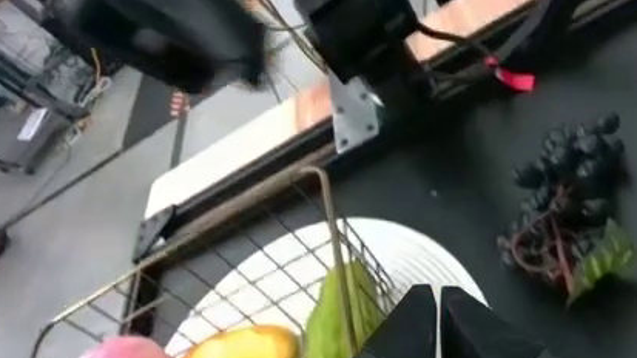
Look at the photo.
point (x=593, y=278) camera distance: 26.5 cm
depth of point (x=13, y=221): 359.2 cm
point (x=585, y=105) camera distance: 38.0 cm
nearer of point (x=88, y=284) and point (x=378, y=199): point (x=378, y=199)
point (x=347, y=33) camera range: 41.1 cm
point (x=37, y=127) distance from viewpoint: 390.1 cm
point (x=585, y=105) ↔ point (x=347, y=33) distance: 20.0 cm
